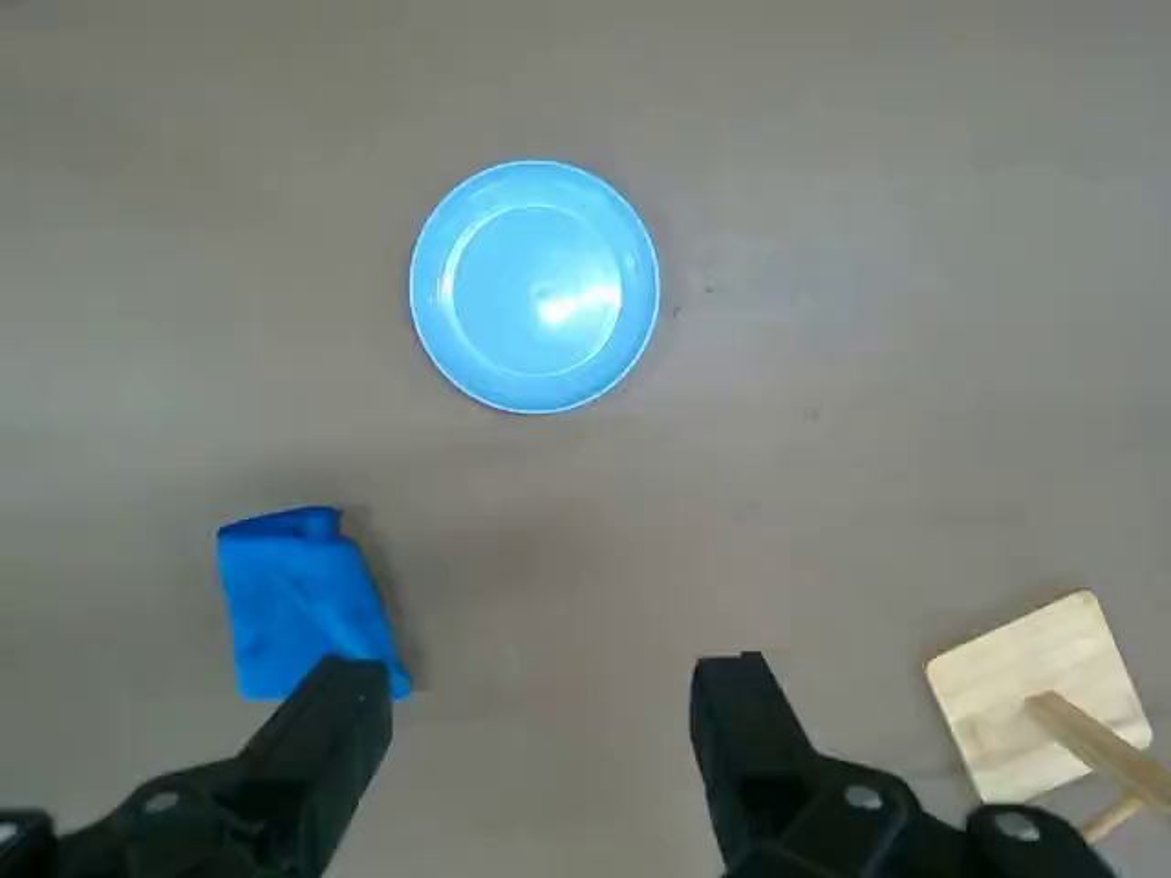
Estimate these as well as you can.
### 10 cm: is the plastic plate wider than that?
Yep.

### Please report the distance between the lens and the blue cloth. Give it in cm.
57.8

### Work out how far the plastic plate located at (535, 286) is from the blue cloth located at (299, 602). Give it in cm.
32.3

